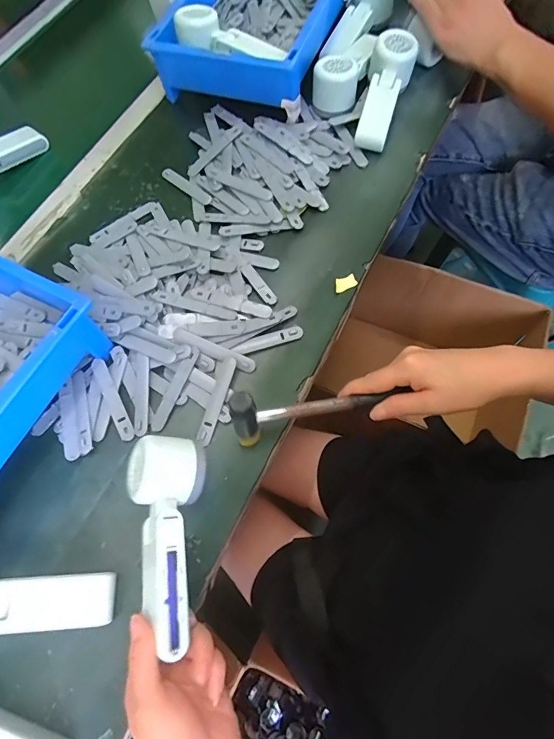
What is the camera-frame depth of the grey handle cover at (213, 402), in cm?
40.9
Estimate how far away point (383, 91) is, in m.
0.50
